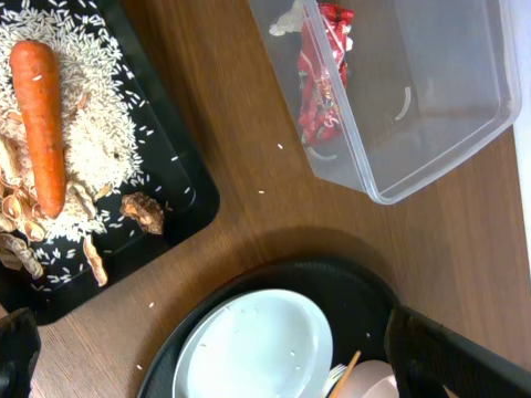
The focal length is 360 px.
Q1. What size is the brown chunk @ (142, 209) along its longest edge?
A1. About 4.1 cm.

Q2. Which of the carrot @ (33, 59) or the brown chunk @ (142, 209) is the shorter distance from the camera?
A2. The carrot.

Q3. Is the brown chunk @ (142, 209) small enough across to fit a 6 cm opening?
A3. Yes.

